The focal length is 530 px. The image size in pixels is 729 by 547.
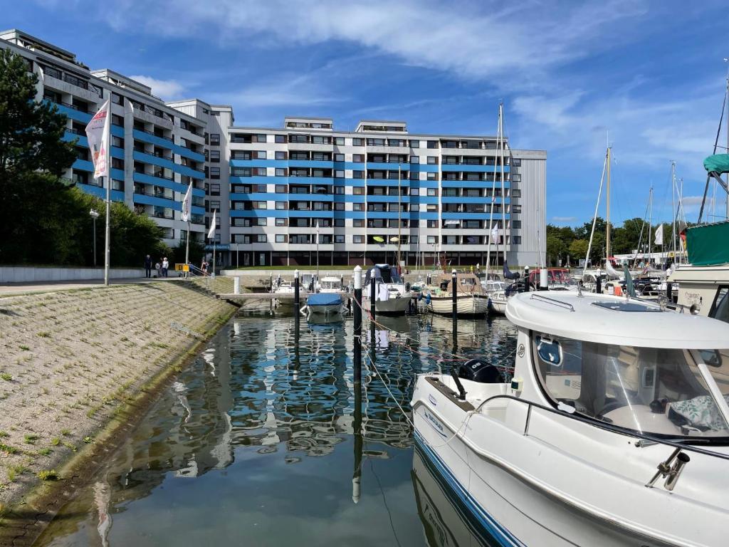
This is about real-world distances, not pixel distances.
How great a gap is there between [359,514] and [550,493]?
3.33 meters

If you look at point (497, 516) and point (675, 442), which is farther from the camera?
point (497, 516)

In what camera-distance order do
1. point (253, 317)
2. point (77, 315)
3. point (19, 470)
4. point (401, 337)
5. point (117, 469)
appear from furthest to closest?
point (253, 317)
point (401, 337)
point (77, 315)
point (117, 469)
point (19, 470)

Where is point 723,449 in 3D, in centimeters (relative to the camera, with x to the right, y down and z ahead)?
(341, 167, 502)

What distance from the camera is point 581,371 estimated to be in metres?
6.13

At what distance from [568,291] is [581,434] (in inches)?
143

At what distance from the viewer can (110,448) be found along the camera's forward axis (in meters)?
9.79

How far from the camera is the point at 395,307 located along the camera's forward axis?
1458 inches

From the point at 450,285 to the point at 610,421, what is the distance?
32881 mm

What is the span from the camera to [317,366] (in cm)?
1870

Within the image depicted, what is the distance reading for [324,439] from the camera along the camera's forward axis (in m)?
10.9

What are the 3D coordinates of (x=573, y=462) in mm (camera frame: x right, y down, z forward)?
(1998, 1807, 5055)

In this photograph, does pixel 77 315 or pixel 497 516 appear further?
pixel 77 315

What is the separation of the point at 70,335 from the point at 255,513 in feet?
32.1

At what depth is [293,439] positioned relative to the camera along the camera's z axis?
10.8 metres

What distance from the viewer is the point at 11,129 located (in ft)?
105

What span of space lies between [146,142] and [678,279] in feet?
219

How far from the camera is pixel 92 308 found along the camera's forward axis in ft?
60.4

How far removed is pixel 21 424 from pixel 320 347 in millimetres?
15023

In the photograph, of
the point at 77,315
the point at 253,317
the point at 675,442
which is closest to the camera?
the point at 675,442

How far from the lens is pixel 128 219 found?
167ft

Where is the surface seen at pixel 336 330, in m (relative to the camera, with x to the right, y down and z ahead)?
(-1.57, 3.16, 29.48)

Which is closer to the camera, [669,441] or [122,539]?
[669,441]
